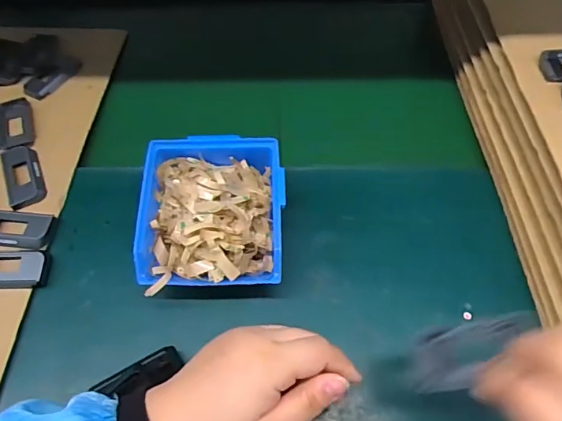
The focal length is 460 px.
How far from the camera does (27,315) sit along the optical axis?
394 millimetres

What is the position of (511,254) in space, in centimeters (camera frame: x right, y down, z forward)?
(21.3, 4.0, 44.4)

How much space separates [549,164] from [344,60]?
37.0 cm

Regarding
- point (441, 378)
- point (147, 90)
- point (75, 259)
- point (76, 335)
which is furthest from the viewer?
point (147, 90)

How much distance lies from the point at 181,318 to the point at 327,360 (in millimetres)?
160

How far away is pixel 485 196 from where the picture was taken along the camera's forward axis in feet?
1.573

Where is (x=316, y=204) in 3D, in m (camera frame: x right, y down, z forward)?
(0.035, -0.006, 0.467)

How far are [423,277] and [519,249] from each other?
0.309 ft

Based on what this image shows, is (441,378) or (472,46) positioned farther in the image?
(472,46)

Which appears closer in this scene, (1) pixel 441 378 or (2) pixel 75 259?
(1) pixel 441 378

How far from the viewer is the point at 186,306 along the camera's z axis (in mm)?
417

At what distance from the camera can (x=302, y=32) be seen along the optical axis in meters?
0.662

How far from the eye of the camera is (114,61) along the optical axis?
55.9 cm

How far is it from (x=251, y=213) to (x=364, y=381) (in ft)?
0.545

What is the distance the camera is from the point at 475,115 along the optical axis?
0.513 m

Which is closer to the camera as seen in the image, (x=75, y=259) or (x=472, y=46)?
(x=75, y=259)

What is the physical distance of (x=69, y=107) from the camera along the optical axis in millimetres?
499

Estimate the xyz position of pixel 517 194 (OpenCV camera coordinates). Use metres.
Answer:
(0.219, -0.016, 0.443)

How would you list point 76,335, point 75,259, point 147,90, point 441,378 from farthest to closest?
point 147,90 > point 75,259 > point 76,335 > point 441,378

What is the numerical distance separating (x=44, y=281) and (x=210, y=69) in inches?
12.42

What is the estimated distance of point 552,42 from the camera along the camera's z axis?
471 millimetres

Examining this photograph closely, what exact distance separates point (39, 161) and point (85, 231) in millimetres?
91

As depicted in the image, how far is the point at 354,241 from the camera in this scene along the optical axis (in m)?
0.444
